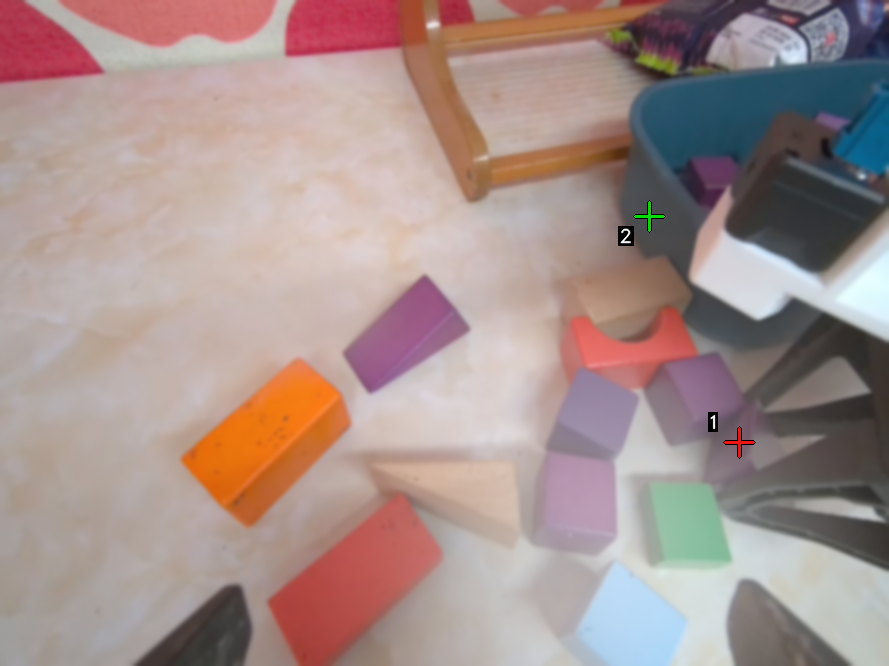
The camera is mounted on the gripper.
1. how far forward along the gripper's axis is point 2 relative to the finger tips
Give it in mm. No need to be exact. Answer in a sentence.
Only counting the approach direction, point 2 is forward of the fingertip plane by 210 mm.
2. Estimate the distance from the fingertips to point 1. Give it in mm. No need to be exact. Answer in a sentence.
From the end effector fingertips to point 1 it is 153 mm.
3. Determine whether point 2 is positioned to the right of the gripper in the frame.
Yes
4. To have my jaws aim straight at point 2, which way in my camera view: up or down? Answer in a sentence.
To be aimed dead at point 2, I should move in my camera view up.
